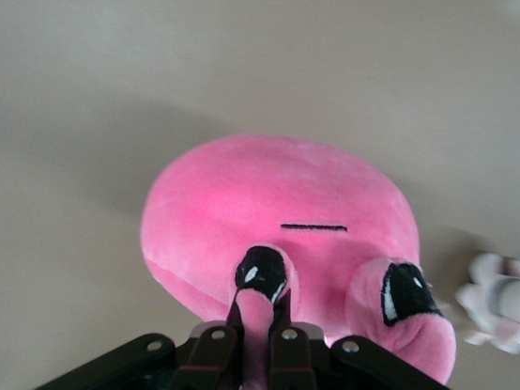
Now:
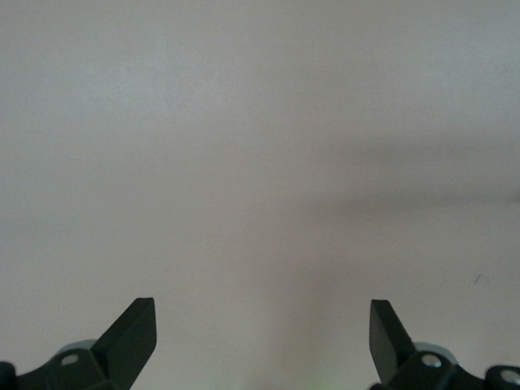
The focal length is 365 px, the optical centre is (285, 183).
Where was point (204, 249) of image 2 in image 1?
out of view
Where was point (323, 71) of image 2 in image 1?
[208, 66]
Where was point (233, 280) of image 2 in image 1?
[27, 270]
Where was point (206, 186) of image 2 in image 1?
[24, 149]
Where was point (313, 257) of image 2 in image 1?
[133, 273]
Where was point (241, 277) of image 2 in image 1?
[39, 270]
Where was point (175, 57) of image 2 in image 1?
out of view
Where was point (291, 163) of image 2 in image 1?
[138, 158]
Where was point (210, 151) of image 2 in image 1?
[41, 109]
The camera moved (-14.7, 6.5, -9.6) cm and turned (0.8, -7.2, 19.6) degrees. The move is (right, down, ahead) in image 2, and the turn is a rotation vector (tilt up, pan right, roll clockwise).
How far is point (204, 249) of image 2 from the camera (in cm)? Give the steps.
Same point in image 1: out of view, so can't triangulate
Estimated depth ≈ 63.8 cm
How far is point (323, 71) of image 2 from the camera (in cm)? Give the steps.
Same point in image 1: (208, 66)
Lens distortion: small
Without the rotation = (208, 66) rotated by (-0.8, 7.2, -19.6) degrees = (222, 98)
Shift in x = 222 − 323 = -101 px
Pixels from centre = 222 − 285 = -63 px
Depth = (focal length × move right − pixels from centre × move ahead) / shift = (365 × (-14.7) − (-63) × (-9.6)) / (-101) = (-5365.5 − 604.8) / (-101) = -5970.3 / (-101) = 59.1 cm
